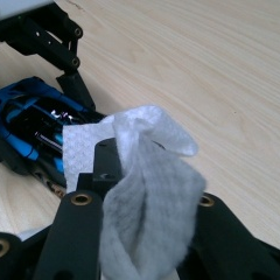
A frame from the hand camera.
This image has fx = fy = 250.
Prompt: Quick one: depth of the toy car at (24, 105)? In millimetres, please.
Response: I'd say 182 mm.

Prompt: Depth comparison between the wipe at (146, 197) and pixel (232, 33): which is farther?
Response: Probably pixel (232, 33).

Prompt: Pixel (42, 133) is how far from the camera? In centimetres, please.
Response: 17.1 cm from the camera.

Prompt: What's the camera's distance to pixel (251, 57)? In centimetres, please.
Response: Roughly 28.8 cm.

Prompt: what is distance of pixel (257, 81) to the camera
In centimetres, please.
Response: 26.3 cm, roughly.

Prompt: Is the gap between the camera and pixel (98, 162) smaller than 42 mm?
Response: No

